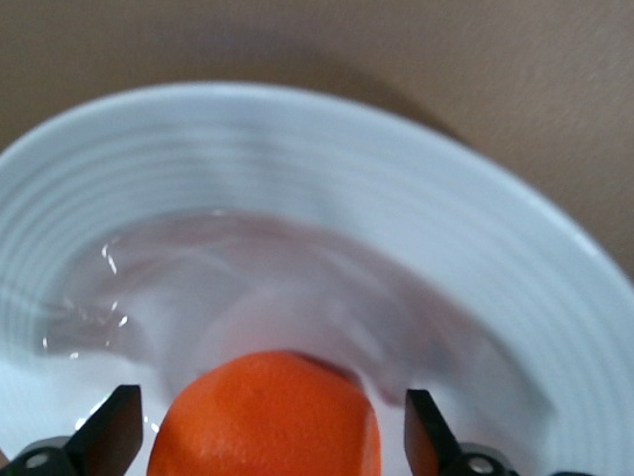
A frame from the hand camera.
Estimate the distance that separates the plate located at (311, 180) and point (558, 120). 6 cm.
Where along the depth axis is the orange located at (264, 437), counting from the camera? 12 cm.
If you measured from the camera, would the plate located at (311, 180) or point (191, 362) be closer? The plate located at (311, 180).
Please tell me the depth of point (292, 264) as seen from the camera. 13 cm.
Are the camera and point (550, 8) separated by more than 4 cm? Yes.
